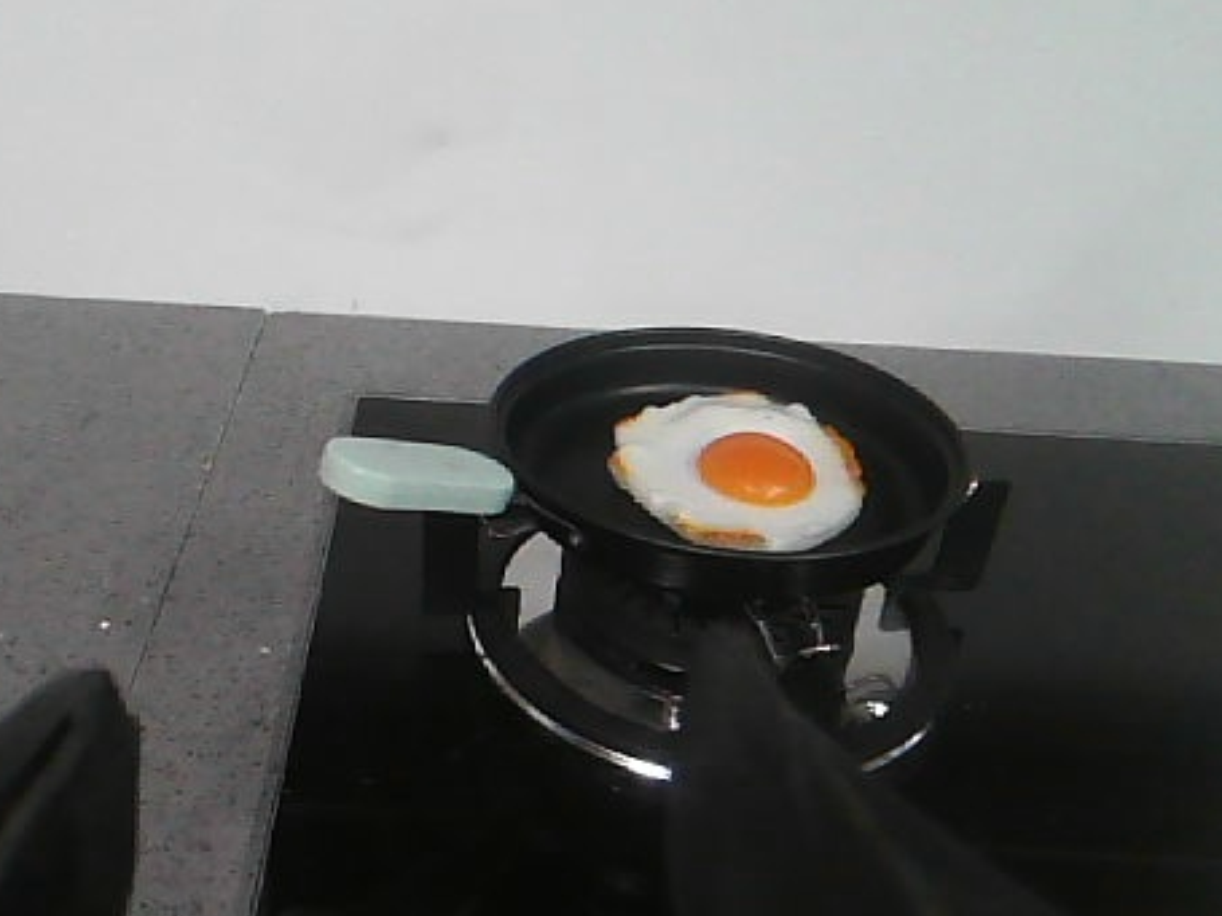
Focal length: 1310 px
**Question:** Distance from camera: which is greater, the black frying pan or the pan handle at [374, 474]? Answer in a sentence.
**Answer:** The farther one is the black frying pan.

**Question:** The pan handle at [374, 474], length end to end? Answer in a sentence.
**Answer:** My estimate is 6.2 cm.

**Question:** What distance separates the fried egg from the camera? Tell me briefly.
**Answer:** Roughly 46.1 cm.

